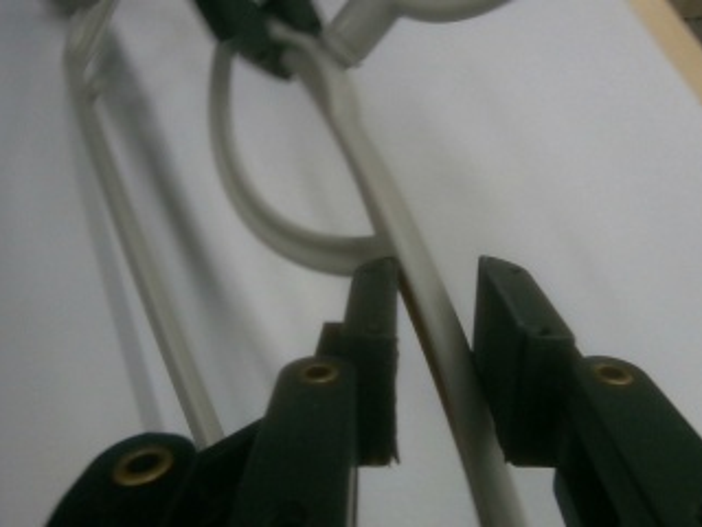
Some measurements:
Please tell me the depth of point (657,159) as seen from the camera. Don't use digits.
thirteen inches
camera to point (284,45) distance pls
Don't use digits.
five inches
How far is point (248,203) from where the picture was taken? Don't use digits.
nine inches
